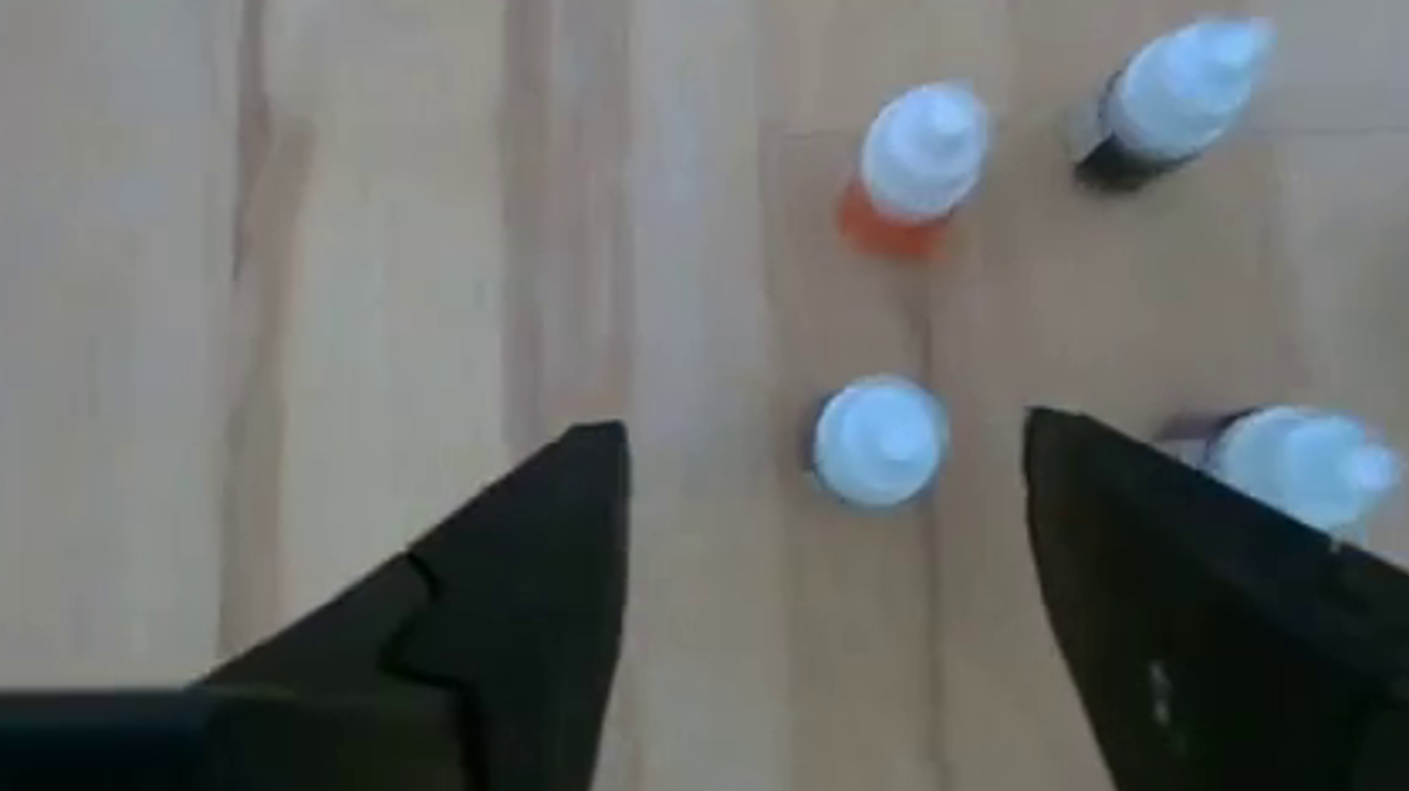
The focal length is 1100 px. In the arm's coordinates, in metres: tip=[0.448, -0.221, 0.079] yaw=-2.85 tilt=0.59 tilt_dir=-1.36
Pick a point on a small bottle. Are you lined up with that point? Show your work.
Small bottle: at (924, 153)
Spot straight below the gripper: (752, 476)
Offset right in the image ≈ 0.021 m
Offset up in the image ≈ 0.044 m
Image right, in the arm's axes = (cos(yaw), sin(yaw)) = (cos(-2.85), sin(-2.85)) = (-0.958, -0.287)
Image up, in the arm's axes = (-sin(yaw), cos(yaw)) = (0.287, -0.958)
Move = offset right × image right + offset up × image up = 0.021 × (-0.958, -0.287) + 0.044 × (0.287, -0.958) = (-0.007, -0.048) m
Goal = tip + move = (0.448, -0.221) + (-0.007, -0.048) = (0.441, -0.269) m
Distance to move = √((-0.007)² + (-0.048)²) = 0.049 m
Lined up (within 0.02 m)? 0.049 ≥ 0.02, so no
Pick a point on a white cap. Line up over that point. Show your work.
White cap: at (886, 424)
Spot straight below the gripper: (752, 476)
Offset right in the image ≈ 0.016 m
Offset up in the image ≈ 0.005 m
Image right, in the arm's axes = (cos(yaw), sin(yaw)) = (cos(-2.85), sin(-2.85)) = (-0.958, -0.287)
Image up, in the arm's axes = (-sin(yaw), cos(yaw)) = (0.287, -0.958)
Move = offset right × image right + offset up × image up = 0.016 × (-0.958, -0.287) + 0.005 × (0.287, -0.958) = (-0.014, -0.009) m
Goal = tip + move = (0.448, -0.221) + (-0.014, -0.009) = (0.434, -0.230) m
Distance to move = √((-0.014)² + (-0.009)²) = 0.017 m
Already lined up (within 0.02 m)? 0.017 < 0.02, so yes
